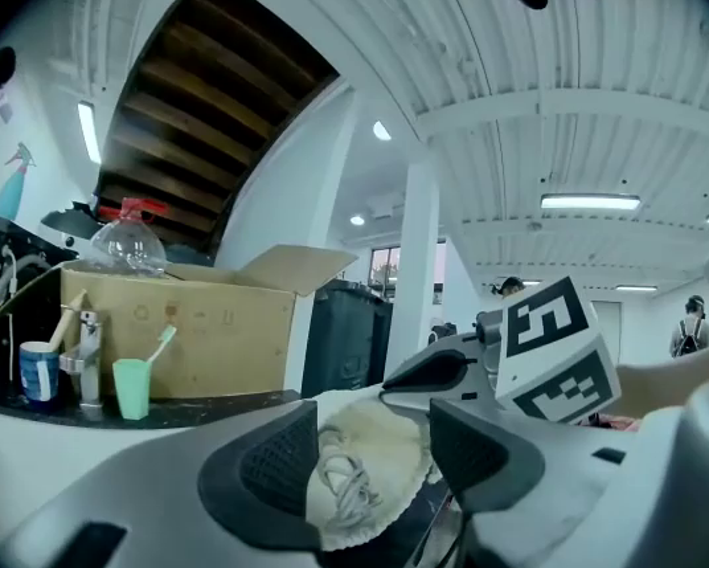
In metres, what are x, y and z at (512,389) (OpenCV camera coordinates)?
(0.079, 0.052, 0.074)

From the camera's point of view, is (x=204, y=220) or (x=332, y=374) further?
(x=204, y=220)

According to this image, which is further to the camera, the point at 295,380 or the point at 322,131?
the point at 322,131

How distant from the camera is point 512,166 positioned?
5.316 ft

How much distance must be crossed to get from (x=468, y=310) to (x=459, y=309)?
25.9 cm

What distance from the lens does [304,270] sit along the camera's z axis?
67.3cm

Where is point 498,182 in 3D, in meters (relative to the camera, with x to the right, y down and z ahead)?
(1.654, -1.252, 1.916)

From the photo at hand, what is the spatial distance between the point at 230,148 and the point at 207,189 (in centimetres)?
50.1

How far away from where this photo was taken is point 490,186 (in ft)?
6.616

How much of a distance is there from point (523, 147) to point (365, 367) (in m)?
2.452

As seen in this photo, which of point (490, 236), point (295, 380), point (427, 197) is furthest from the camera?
point (490, 236)

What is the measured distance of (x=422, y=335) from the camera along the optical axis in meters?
1.345

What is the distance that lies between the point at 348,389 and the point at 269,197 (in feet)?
4.750

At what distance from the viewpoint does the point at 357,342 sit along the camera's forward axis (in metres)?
1.203

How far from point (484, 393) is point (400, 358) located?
4.366 feet

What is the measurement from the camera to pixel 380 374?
4.781 ft

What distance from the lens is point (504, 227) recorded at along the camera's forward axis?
251.0 centimetres

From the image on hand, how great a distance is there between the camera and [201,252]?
1982 mm

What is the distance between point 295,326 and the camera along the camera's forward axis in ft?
2.682

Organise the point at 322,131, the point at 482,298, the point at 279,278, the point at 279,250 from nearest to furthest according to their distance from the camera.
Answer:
the point at 279,278 → the point at 279,250 → the point at 322,131 → the point at 482,298

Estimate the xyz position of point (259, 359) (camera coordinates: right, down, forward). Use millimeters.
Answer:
(-247, 190, 474)

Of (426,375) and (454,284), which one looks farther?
(454,284)

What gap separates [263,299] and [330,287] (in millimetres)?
630
